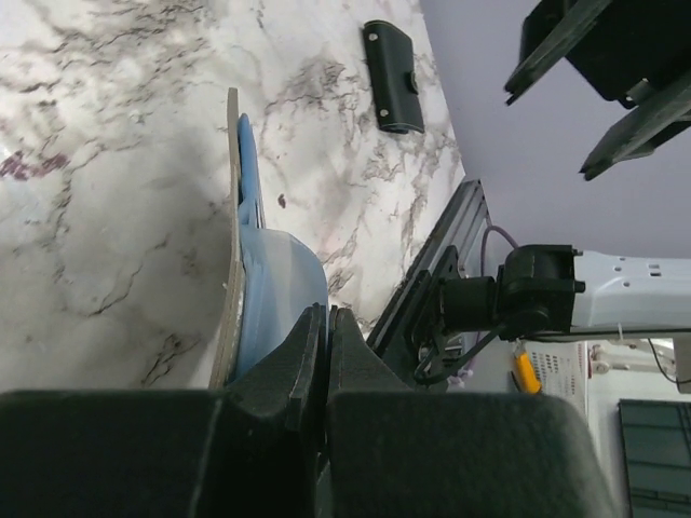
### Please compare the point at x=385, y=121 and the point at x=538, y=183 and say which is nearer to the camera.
the point at x=385, y=121

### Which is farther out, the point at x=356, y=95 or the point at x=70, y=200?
the point at x=356, y=95

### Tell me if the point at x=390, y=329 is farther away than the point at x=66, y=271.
yes

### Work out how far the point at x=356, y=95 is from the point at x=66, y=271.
approximately 12in

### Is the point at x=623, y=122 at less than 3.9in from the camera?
no

